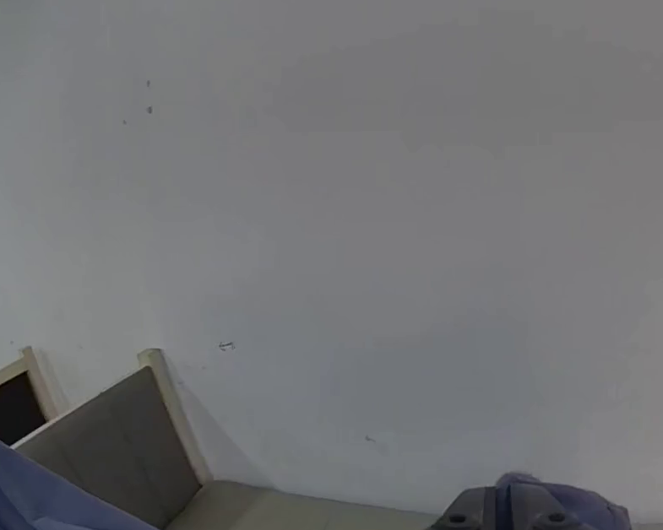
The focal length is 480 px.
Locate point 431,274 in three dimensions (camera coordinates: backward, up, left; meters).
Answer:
(-0.776, -0.016, -0.162)

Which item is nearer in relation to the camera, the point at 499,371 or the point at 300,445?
the point at 499,371

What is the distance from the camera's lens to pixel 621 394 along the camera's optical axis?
0.65 metres

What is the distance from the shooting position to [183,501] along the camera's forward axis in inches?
46.04

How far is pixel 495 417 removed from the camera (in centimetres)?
78.3

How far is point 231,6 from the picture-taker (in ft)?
2.81

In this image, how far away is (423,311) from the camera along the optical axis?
80.2 cm

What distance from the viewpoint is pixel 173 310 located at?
1.15 metres

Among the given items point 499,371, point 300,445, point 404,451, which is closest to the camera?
point 499,371

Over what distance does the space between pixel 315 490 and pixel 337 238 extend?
62.4cm

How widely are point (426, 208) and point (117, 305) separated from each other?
0.94 metres

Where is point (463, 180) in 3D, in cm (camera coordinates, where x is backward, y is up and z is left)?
(-70.7, 13.2, -19.6)

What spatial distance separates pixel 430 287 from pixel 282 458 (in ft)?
1.98

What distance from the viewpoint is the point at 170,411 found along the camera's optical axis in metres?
1.21

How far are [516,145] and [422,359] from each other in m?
0.40

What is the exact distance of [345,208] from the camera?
0.83m

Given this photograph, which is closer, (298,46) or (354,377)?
(298,46)

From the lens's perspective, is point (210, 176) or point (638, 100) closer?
point (638, 100)

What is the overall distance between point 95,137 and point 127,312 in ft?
1.50

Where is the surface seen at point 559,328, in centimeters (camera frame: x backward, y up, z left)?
(-68.4, -10.0, -35.3)

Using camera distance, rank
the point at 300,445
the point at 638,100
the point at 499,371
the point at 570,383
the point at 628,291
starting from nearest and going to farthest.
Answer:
the point at 638,100 < the point at 628,291 < the point at 570,383 < the point at 499,371 < the point at 300,445

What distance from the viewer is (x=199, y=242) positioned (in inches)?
40.96

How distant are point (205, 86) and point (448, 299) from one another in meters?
0.64
